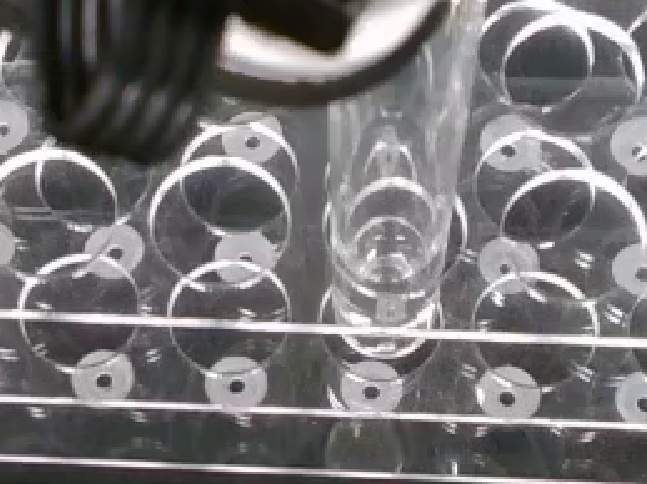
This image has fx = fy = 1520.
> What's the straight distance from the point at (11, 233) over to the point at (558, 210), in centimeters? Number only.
9.8
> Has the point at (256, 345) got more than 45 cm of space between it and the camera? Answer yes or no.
no
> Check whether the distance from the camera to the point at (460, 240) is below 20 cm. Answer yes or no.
no
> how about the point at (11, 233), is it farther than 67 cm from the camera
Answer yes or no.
no
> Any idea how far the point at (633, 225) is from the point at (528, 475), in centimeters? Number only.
5.0
